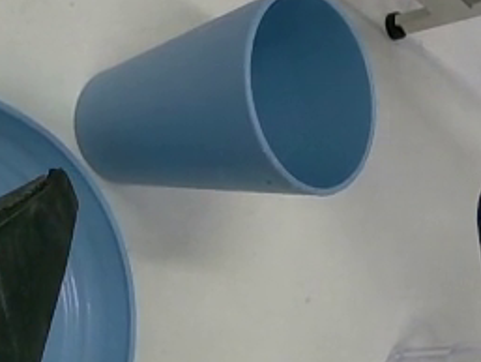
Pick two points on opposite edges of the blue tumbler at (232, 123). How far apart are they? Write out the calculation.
True size: about 7.5 cm
Edges: (191, 31), (263, 192)
Apparent size = sqrt((263 - 191)^2 + (192 - 31)^2) = 176 px
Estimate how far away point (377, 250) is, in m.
0.55
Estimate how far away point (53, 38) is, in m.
0.36
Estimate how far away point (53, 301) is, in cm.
13.9
